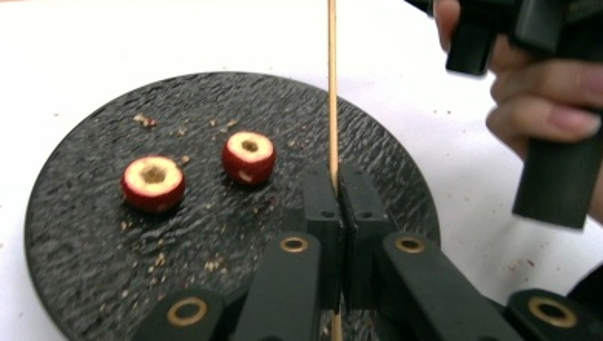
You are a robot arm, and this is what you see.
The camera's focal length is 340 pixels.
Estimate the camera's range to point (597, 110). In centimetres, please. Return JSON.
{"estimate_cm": 11.9}
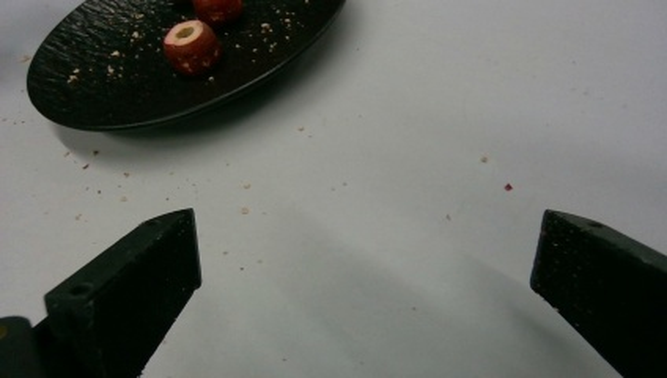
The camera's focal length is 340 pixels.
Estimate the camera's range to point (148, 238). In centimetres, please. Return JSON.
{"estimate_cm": 7.1}
